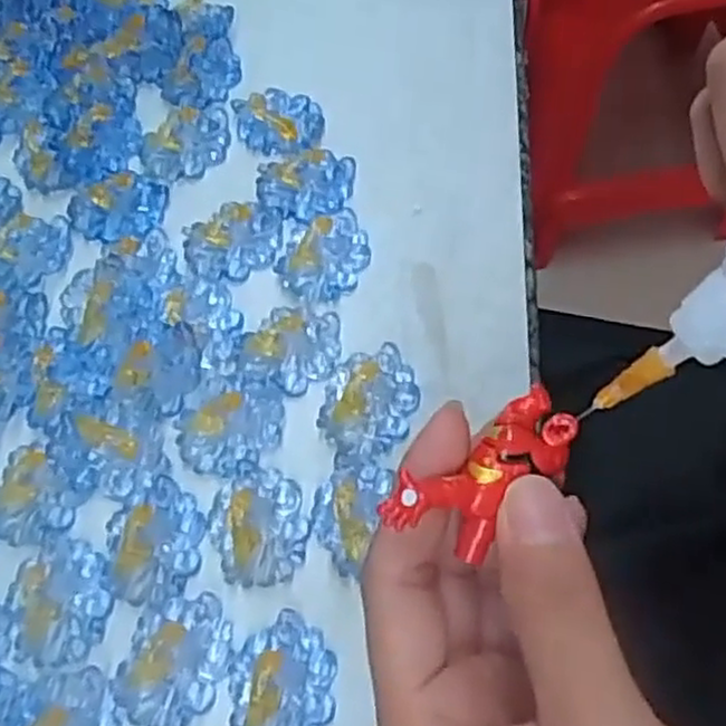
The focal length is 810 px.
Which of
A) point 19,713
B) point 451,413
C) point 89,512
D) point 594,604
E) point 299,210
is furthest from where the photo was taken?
point 299,210

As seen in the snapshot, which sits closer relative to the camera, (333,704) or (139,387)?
(333,704)

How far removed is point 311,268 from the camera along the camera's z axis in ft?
0.955

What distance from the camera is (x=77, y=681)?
24.7 cm

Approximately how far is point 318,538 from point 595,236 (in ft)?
2.791

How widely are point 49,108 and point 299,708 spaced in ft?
0.785

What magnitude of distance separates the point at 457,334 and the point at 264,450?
0.255 feet

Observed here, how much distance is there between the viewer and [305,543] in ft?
0.865

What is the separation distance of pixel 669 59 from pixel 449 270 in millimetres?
1329

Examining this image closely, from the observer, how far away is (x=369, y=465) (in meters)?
0.269

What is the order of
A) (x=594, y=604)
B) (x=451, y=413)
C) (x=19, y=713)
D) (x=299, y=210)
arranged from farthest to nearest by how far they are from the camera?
(x=299, y=210), (x=19, y=713), (x=451, y=413), (x=594, y=604)

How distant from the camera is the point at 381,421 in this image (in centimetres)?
27.5

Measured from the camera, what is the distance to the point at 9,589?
0.260 m

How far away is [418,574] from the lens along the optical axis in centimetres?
18.3

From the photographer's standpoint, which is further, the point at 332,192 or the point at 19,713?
the point at 332,192

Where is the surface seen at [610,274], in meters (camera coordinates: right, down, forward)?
(0.335, -0.122, 1.090)

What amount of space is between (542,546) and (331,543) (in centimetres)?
10.3

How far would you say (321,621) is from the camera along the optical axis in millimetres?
257

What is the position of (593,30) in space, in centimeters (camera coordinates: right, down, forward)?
(22.5, -32.3, 75.6)

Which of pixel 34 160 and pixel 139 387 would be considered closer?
pixel 139 387

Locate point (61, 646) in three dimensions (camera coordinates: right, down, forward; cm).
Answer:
(-9.0, 8.4, 25.2)

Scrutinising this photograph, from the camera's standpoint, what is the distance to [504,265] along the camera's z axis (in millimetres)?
295

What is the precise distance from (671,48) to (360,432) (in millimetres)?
1354
